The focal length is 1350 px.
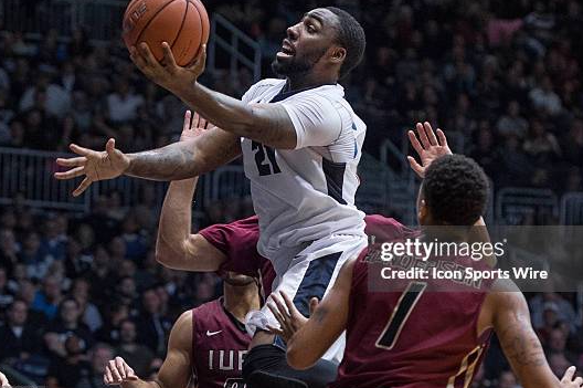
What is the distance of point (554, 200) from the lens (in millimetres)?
13783

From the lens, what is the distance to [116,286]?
11352mm

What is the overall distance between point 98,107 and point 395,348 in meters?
9.33

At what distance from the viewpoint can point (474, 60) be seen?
15.7 meters

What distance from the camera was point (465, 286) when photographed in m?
4.06

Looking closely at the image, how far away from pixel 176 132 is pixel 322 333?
8921 millimetres

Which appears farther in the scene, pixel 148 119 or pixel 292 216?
pixel 148 119

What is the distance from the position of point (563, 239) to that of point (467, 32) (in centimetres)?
413

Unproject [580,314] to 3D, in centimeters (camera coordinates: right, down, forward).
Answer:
(274, 114, 1278)

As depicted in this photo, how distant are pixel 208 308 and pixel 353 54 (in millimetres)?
1632

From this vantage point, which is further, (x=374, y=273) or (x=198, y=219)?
(x=198, y=219)

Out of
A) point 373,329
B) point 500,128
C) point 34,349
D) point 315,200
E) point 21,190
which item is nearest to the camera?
point 373,329

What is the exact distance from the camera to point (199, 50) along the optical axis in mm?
4926

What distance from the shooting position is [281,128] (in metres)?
4.98

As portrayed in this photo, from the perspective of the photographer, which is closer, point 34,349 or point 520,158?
point 34,349

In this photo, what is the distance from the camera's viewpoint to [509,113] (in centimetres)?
1487

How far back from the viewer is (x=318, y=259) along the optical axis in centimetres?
524

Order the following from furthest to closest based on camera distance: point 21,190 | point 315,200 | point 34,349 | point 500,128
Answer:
point 500,128, point 21,190, point 34,349, point 315,200

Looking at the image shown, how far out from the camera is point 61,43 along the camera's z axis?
13876 millimetres

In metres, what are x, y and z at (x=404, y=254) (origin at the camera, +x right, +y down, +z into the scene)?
(0.35, 0.19, 4.20)

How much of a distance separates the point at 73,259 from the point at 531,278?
4.03 m

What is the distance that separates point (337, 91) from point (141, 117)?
777 cm

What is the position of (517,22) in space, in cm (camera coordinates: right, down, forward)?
(279, -212, 1663)
